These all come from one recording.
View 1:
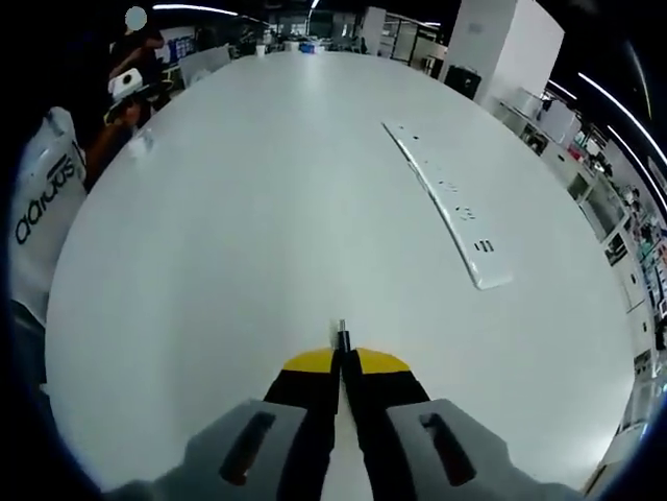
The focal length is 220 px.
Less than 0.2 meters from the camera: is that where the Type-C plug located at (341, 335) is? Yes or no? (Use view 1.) Yes
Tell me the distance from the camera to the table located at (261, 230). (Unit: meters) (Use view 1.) Along the camera's viewing axis, the table located at (261, 230) is 0.174 meters out.
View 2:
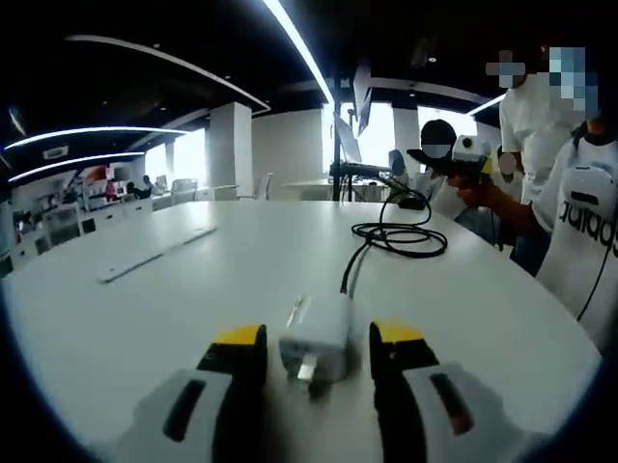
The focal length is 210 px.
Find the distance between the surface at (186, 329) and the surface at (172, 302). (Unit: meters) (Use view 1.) The straight-line distance between the surface at (186, 329) and the surface at (172, 302) is 0.028 meters.
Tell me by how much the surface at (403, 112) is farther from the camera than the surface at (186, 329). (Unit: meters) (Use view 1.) Relative to the surface at (186, 329), the surface at (403, 112) is further back by 0.254 meters.
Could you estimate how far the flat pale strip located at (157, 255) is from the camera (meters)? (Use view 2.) The camera is separated from the flat pale strip located at (157, 255) by 0.277 meters.
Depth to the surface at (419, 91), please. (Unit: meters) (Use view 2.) Along the camera's viewing axis, the surface at (419, 91) is 3.270 meters out.
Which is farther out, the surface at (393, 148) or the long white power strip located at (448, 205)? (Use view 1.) Between the surface at (393, 148) and the long white power strip located at (448, 205), the object deeper in the scene is the surface at (393, 148).
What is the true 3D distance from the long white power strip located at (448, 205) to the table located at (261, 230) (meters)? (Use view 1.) The Euclidean distance from the long white power strip located at (448, 205) to the table located at (261, 230) measures 0.194 meters.
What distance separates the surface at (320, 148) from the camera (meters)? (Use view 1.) Seen from the camera, the surface at (320, 148) lies at a depth of 0.250 meters.
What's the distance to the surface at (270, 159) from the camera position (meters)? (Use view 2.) The z-distance from the camera to the surface at (270, 159) is 5.162 meters.
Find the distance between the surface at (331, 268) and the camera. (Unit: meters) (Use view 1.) The camera is separated from the surface at (331, 268) by 0.162 meters.
